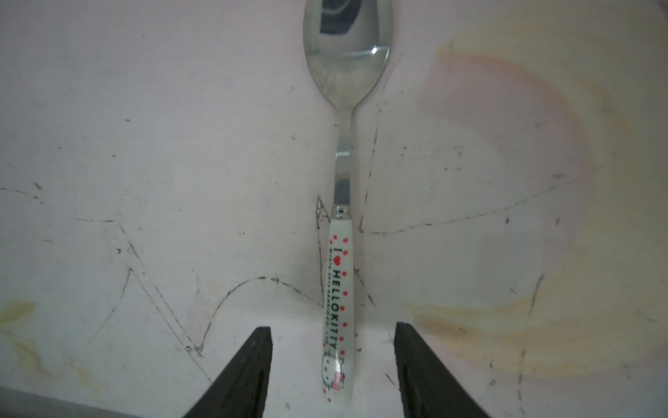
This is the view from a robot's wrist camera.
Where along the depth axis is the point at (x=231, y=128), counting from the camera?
4.6 in

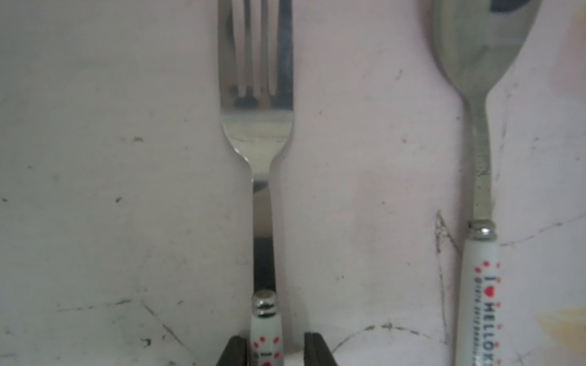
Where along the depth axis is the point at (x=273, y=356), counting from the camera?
3.4 in

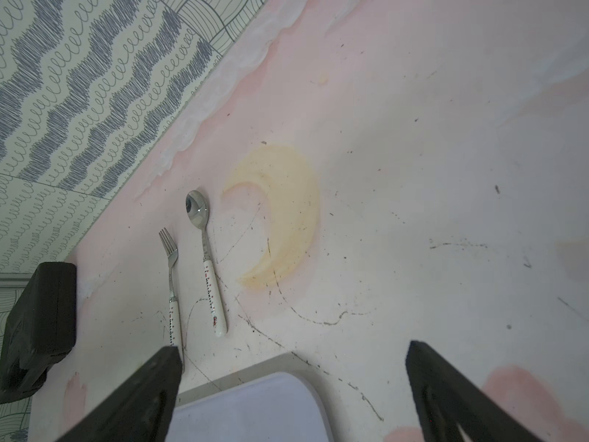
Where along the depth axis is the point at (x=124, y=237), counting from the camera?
18.3 in

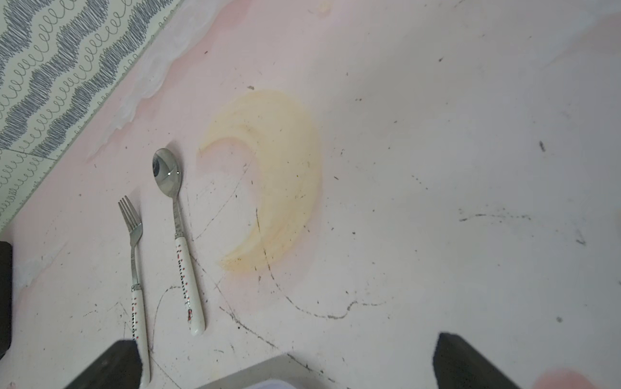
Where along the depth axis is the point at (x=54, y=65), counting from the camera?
16.4 in

